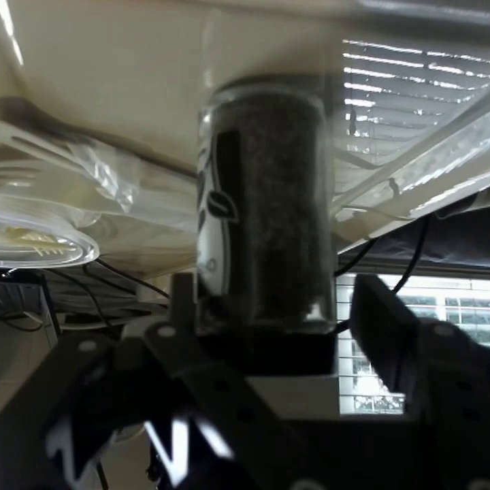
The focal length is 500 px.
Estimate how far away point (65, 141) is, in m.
0.195
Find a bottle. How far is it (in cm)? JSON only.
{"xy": [280, 203], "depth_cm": 14.3}
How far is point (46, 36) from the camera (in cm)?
13.9
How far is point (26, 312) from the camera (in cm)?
74.5
